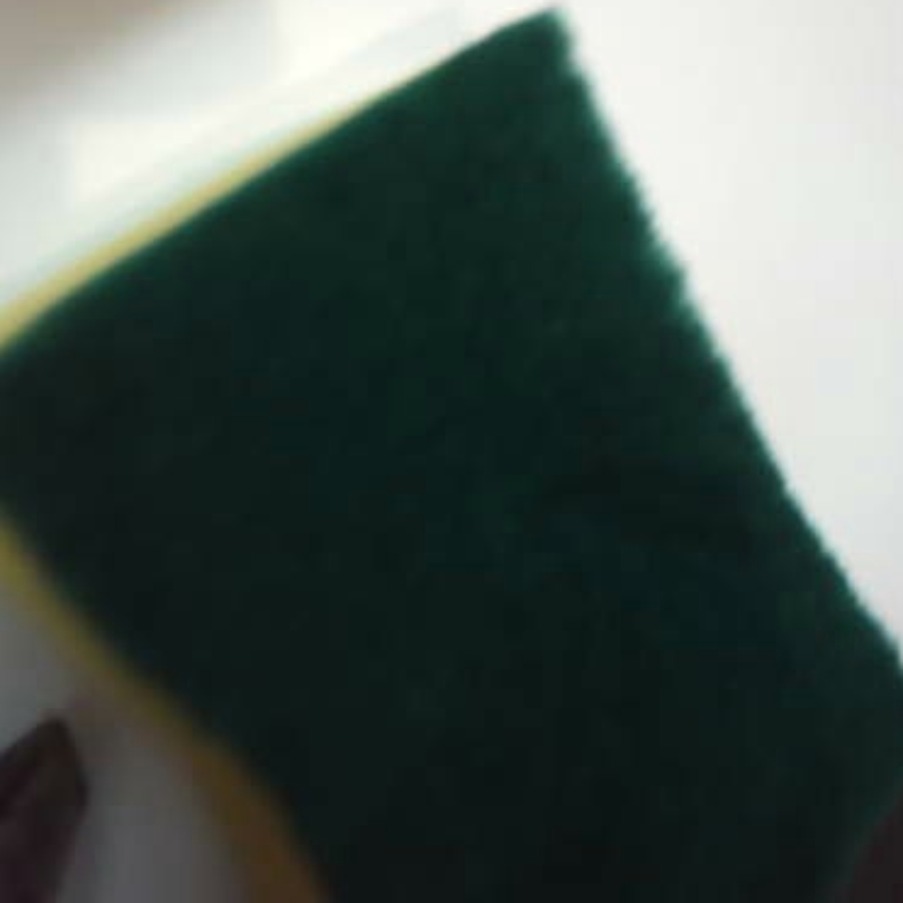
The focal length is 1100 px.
1. How far is the sponge located at (383,463) displaced sideways from the gripper fingers?
left by 0.01 meters
2. In the image, to point at the sponge located at (383,463), up or down for the end effector?
up
3. Give me the range from the camera to the sponge located at (383,463).
0.10 meters
